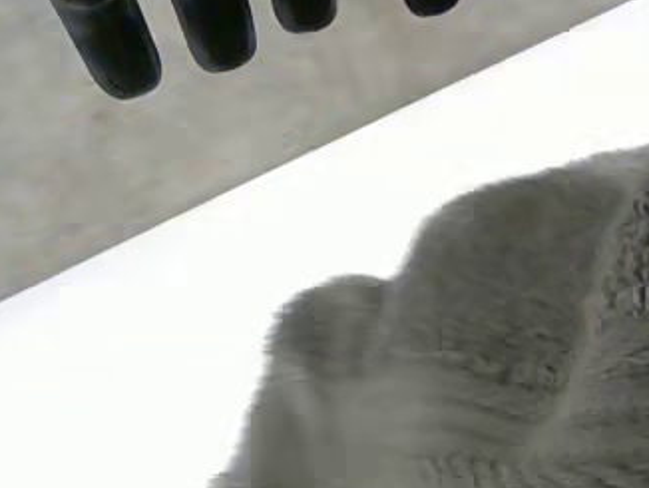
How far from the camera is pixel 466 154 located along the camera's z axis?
52.4cm

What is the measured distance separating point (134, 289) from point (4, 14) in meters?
0.239

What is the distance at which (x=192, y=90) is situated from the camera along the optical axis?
666mm

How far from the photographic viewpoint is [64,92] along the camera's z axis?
0.652 metres

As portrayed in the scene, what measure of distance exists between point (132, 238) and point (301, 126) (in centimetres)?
17.1

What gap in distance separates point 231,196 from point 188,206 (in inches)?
1.75

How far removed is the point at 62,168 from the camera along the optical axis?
66.8 cm

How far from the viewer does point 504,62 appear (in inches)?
27.02

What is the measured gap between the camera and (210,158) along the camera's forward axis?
0.684 m

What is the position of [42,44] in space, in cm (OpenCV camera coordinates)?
(-21.3, -15.2, 63.9)

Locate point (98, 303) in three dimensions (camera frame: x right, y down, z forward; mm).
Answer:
(-155, 42, 571)

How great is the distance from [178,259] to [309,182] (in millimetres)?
114

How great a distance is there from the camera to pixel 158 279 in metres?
0.567

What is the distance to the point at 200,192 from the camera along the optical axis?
0.689 meters

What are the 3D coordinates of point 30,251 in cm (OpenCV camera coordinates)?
(-23.8, 0.7, 68.3)

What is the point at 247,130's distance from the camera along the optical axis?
68.1cm
